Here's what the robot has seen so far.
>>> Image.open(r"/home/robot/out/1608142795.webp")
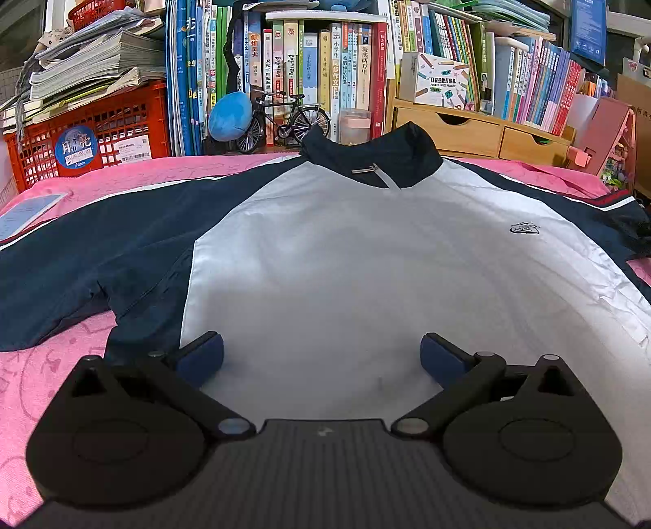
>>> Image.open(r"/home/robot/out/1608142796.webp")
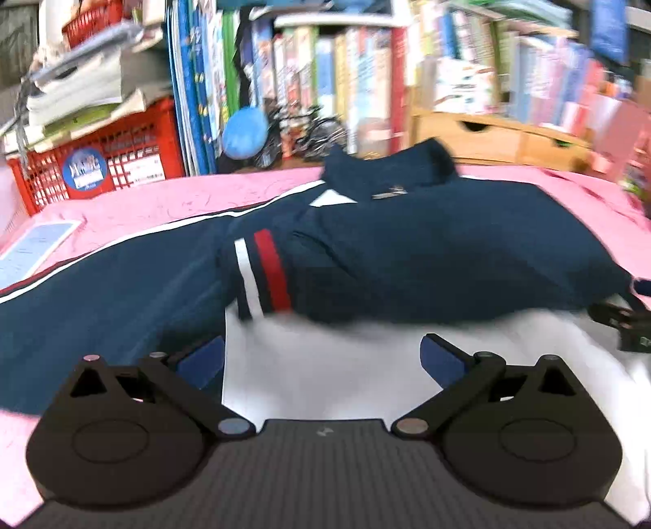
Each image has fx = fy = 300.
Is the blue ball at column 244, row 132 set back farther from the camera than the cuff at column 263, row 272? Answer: yes
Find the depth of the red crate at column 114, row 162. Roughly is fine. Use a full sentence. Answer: The red crate at column 114, row 162 has a depth from the camera of 37cm.
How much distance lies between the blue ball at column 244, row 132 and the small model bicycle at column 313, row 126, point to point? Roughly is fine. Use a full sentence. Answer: From the blue ball at column 244, row 132 to the small model bicycle at column 313, row 126 it is 12cm.
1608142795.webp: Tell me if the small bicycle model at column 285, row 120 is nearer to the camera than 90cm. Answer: yes
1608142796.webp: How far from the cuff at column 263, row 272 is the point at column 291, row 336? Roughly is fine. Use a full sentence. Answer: The estimated distance from the cuff at column 263, row 272 to the point at column 291, row 336 is 5cm.
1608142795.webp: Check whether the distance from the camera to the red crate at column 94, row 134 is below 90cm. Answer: yes
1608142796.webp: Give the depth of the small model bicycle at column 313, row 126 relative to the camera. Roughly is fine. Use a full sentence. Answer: The picture puts the small model bicycle at column 313, row 126 at a depth of 44cm.
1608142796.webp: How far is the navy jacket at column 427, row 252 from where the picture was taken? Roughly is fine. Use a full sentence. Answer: In camera coordinates, the navy jacket at column 427, row 252 has a depth of 24cm.
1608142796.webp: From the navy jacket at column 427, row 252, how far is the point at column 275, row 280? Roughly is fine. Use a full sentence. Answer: Going straight from the navy jacket at column 427, row 252 to the point at column 275, row 280 covers 12cm.
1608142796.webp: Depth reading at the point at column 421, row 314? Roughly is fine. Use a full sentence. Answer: The point at column 421, row 314 appears at a camera distance of 19cm.
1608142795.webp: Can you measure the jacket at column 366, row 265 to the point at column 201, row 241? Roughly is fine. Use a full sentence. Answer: The distance from the jacket at column 366, row 265 to the point at column 201, row 241 is 11cm.
